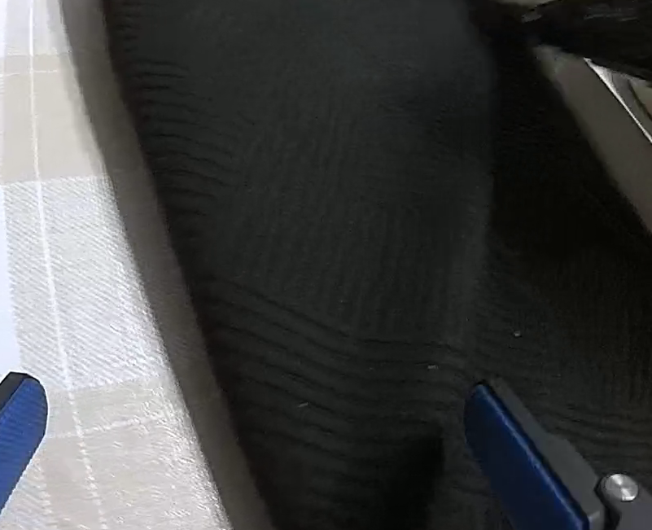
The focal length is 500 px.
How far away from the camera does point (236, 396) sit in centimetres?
13.5

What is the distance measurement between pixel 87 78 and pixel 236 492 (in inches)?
7.14

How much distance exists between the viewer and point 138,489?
0.125 metres

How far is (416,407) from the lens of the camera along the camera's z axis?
0.472ft

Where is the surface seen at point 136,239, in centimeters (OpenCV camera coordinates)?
(-6.6, -0.9, 16.7)

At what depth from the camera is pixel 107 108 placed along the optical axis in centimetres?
19.2

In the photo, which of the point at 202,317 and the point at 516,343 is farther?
the point at 516,343

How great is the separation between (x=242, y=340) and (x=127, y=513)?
2.36 inches

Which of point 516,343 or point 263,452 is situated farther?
point 516,343

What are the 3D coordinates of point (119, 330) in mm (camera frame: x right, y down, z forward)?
(-65, 21, 149)

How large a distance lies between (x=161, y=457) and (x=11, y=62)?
0.184 m

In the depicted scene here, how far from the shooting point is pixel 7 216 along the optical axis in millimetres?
151

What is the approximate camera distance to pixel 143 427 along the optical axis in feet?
0.447

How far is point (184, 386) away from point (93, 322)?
1.40 inches

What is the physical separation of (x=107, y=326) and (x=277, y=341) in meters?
0.056

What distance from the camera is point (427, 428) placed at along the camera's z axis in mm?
141

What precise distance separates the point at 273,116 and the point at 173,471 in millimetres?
131

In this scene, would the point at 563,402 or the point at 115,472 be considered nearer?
the point at 115,472

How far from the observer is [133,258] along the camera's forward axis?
0.535ft

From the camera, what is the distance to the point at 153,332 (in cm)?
15.1

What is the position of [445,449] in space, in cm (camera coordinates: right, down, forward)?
(3.6, 5.4, 14.0)
